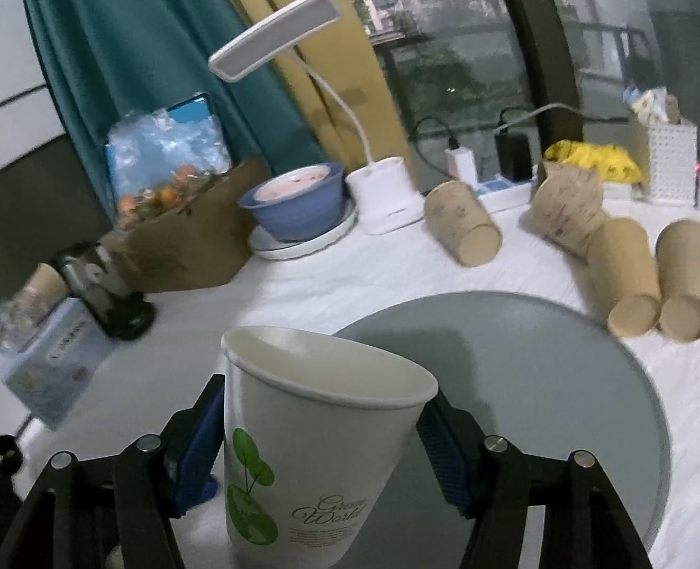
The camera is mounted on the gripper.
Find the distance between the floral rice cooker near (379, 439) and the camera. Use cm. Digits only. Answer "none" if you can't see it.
none
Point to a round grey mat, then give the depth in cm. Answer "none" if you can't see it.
(590, 396), 17.1 cm
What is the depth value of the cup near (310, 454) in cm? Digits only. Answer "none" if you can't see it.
7.3
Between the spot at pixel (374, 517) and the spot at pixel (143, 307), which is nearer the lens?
spot at pixel (374, 517)
